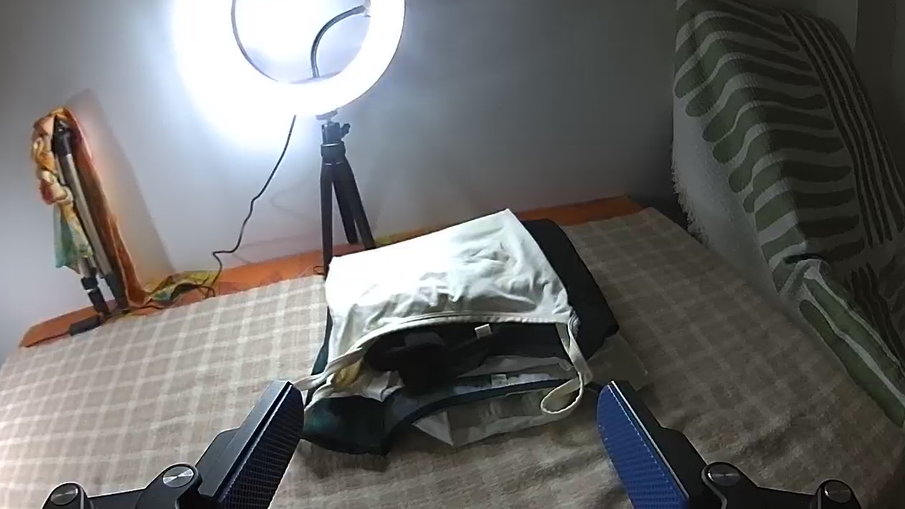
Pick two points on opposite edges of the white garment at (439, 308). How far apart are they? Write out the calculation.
Actual size ≈ 22.5 cm
Endpoints: (327, 302), (575, 316)
Apparent size = sqrt((575 - 327)^2 + (316 - 302)^2) = 248 px
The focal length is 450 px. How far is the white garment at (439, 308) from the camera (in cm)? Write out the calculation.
Distance = focal length * actual size / apparent size = 450 * 22.5 / 248 = 40.8 cm
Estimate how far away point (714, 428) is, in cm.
34.8
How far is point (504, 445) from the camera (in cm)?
36.2
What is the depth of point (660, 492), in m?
0.073
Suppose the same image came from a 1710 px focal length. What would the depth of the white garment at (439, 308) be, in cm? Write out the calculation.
Distance = focal length * actual size / apparent size = 1710 * 22.5 / 248 = 155.1 cm
